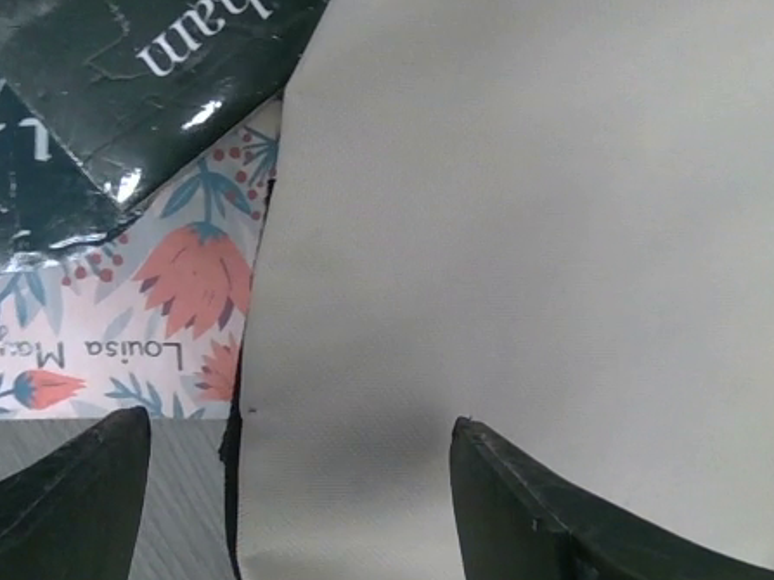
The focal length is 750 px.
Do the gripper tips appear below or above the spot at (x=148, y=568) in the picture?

above

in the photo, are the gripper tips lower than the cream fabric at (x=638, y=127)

yes

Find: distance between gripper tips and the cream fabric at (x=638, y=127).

10.3 cm

